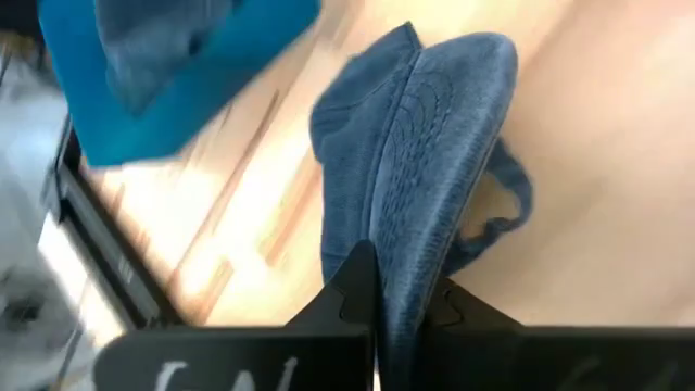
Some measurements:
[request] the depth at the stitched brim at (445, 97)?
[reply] 9.1cm
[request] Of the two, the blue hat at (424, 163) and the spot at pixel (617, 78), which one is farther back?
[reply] the spot at pixel (617, 78)
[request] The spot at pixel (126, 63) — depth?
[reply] 24.8cm
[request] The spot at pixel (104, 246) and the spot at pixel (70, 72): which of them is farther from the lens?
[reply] the spot at pixel (104, 246)
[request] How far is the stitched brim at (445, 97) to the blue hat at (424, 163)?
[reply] 1.9cm
